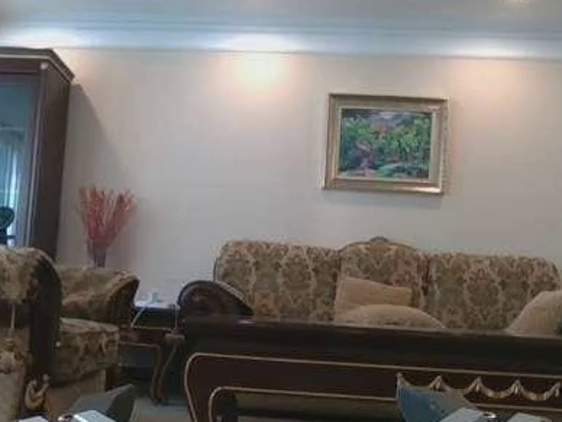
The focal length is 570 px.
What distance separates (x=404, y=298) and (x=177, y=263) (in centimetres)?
149.3

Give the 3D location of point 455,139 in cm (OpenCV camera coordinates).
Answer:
(115.5, -46.3, 396.8)

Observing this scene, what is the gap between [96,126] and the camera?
3971 mm

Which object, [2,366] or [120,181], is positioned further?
[120,181]

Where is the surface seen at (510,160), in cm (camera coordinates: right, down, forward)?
(150.9, -32.5, 394.4)

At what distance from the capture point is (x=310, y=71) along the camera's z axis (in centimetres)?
405.0

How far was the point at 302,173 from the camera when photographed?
12.870ft

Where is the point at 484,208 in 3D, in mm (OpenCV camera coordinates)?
(1331, -9, 3887)

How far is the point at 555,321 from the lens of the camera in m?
2.969

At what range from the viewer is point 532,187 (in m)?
3.912

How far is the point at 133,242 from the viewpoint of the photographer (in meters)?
3.825

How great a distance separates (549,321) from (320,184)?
1.620m

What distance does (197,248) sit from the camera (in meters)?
3.824

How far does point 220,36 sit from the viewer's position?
13.419ft

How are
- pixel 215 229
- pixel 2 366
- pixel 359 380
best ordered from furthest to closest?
pixel 215 229 > pixel 359 380 > pixel 2 366

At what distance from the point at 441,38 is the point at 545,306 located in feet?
6.490

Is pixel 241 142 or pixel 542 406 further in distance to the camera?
pixel 241 142

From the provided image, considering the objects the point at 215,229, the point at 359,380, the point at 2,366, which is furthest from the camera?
the point at 215,229

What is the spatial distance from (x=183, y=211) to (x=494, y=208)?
2.069 m

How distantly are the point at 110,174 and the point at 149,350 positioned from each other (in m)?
1.449

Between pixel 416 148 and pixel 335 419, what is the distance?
1.969 metres

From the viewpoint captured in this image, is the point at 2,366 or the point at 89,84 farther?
the point at 89,84

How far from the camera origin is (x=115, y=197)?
3858mm
